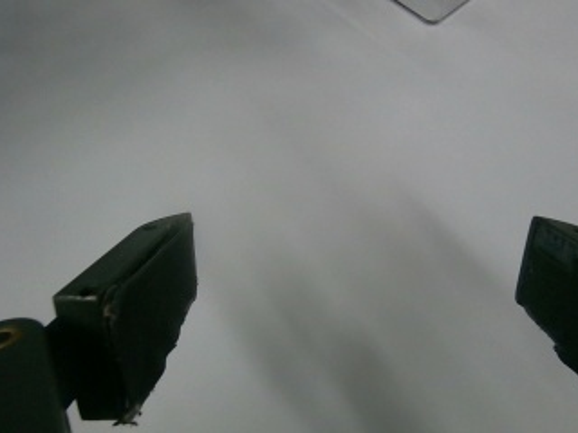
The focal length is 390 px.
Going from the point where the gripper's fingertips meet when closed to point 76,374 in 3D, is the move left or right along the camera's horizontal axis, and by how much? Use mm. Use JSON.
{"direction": "left", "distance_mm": 52}

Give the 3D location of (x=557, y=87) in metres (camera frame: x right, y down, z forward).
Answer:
(0.170, -0.082, 0.235)

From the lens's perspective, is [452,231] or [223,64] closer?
[452,231]

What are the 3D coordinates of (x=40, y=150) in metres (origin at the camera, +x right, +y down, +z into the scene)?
(-0.138, -0.037, 0.229)

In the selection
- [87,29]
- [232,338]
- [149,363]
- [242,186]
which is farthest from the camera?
[87,29]

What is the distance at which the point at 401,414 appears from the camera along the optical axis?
6.46 inches

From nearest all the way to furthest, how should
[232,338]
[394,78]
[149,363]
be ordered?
[149,363]
[232,338]
[394,78]

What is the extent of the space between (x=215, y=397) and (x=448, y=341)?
10.7cm

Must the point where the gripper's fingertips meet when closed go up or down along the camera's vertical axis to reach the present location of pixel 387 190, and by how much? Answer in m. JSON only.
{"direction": "up", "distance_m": 0.021}

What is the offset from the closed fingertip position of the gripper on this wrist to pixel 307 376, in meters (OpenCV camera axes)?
(-0.008, 0.064, 0.061)

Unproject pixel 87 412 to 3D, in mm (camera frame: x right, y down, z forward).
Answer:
(-34, 34, 70)

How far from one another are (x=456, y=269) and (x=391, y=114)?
0.324ft

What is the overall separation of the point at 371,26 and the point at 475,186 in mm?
134

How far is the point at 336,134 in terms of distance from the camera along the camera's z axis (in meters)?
0.225

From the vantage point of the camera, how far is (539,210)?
200 mm

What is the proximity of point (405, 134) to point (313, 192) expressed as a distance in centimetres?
6.6

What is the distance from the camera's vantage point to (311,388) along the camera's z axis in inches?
6.71

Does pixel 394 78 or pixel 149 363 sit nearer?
pixel 149 363

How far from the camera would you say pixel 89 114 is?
0.238 m

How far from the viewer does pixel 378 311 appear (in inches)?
7.18

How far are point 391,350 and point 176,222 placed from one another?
4.99 inches

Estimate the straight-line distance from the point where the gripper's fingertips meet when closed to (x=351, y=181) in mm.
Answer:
105

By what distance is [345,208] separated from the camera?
20.5 cm

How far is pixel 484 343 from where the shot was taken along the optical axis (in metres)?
0.174

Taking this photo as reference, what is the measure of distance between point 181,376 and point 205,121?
138mm

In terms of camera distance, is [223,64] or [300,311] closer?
[300,311]

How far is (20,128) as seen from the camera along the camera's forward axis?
0.235 m
